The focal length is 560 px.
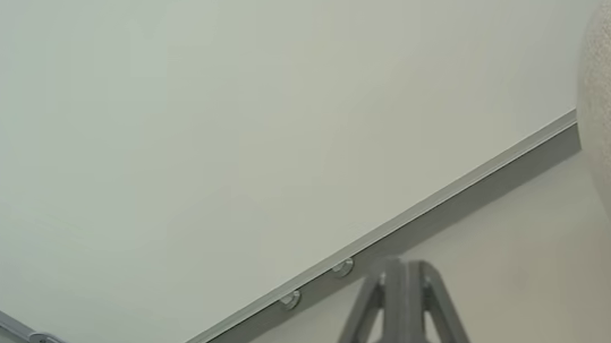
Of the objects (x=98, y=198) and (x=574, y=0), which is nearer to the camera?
(x=574, y=0)

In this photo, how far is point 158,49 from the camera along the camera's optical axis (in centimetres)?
64.0

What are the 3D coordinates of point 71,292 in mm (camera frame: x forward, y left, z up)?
(825, 330, -175)

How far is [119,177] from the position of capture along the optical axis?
726mm

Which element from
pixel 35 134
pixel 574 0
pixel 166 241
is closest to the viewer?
pixel 574 0

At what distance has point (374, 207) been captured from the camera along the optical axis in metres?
0.755

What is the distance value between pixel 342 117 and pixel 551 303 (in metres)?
0.329

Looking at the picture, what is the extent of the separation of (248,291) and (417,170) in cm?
31.3

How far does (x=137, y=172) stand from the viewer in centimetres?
72.2

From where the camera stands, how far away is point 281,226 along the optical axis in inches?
30.33

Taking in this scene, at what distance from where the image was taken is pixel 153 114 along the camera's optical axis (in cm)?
68.1

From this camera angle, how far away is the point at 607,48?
0.325m

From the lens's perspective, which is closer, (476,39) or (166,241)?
(476,39)

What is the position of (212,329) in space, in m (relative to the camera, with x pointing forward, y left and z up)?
(0.877, 0.144, -0.250)

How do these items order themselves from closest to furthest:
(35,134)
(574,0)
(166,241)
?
(574,0) → (35,134) → (166,241)

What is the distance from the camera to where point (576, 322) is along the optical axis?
550 mm

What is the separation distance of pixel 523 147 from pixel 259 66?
349 mm

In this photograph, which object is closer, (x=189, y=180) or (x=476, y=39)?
(x=476, y=39)

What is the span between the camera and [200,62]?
64.8 cm

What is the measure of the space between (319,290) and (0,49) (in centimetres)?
52.9

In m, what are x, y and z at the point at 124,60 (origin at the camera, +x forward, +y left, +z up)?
(0.647, 0.193, 0.118)

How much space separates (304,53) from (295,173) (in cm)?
15.8

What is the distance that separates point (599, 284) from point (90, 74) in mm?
604
